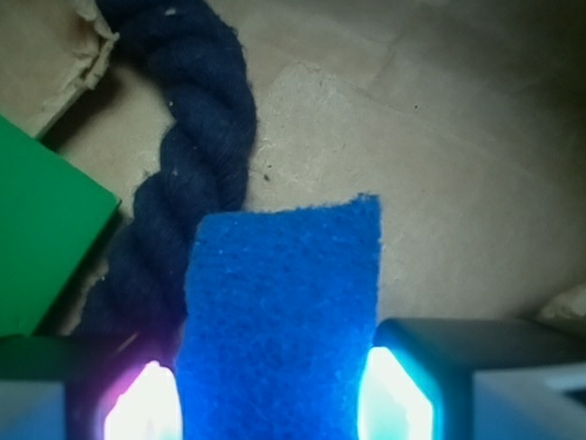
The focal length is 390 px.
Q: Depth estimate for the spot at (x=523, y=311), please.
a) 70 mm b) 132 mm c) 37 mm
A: a)
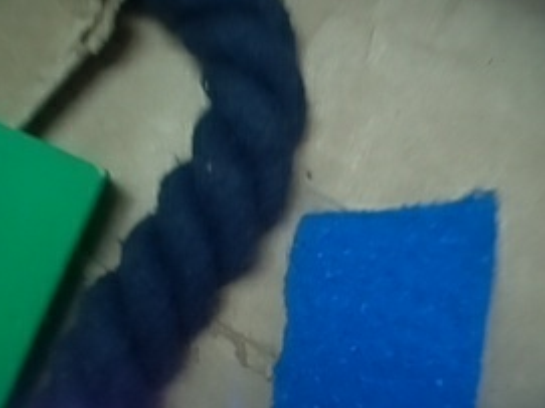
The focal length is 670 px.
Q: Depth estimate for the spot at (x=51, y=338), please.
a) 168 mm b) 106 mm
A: b)
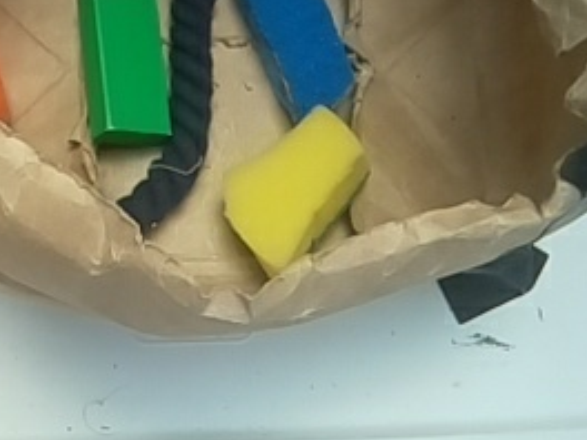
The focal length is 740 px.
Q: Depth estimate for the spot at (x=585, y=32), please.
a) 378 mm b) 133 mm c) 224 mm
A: c)
